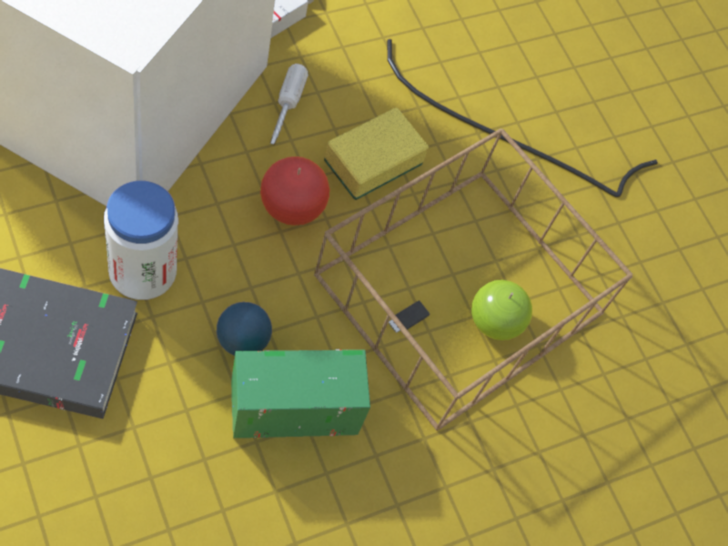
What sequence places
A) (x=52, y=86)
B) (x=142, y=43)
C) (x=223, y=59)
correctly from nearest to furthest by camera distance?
(x=142, y=43) → (x=52, y=86) → (x=223, y=59)

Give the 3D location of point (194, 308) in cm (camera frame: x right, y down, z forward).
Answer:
(-17.8, 3.7, 119.8)

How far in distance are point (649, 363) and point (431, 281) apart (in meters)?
0.255

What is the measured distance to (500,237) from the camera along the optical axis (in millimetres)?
1298

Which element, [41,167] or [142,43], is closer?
[142,43]

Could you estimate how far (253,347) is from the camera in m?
1.144

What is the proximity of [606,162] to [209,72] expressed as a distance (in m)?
0.495

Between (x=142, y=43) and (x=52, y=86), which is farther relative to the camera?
(x=52, y=86)

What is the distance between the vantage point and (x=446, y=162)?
1.218m

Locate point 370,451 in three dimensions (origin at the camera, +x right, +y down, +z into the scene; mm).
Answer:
(7, 181, 1156)

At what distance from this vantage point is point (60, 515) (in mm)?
1078

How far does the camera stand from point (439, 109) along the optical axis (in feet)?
4.473

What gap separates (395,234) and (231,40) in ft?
0.913

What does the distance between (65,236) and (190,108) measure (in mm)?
193

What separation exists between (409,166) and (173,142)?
275mm

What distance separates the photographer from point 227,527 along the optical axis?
109.8cm

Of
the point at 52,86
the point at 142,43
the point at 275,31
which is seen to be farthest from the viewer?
the point at 275,31

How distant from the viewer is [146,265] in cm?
112.0

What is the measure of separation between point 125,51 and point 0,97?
0.222 m

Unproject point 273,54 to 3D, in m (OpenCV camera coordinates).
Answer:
(-0.108, -0.262, 1.366)

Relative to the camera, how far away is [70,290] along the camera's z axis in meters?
1.154

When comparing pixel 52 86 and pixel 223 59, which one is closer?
pixel 52 86

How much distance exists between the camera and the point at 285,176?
1.210m
